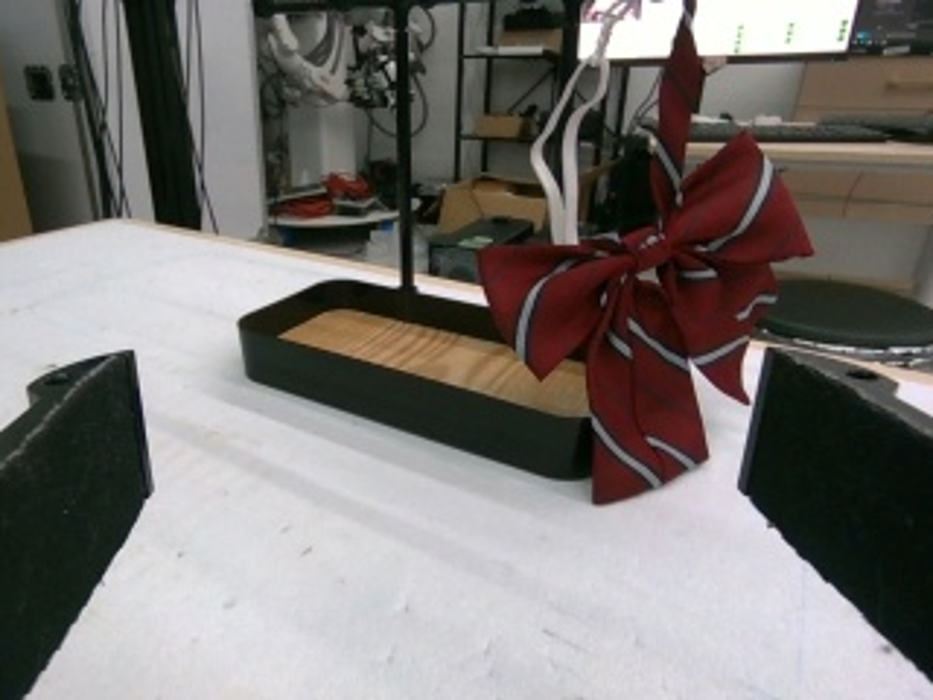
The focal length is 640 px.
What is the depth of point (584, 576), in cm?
21.1
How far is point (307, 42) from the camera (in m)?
2.844
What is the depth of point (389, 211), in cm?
293.8
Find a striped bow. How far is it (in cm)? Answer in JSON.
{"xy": [575, 296], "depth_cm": 24.6}
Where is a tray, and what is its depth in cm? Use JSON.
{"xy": [339, 333], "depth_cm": 37.7}
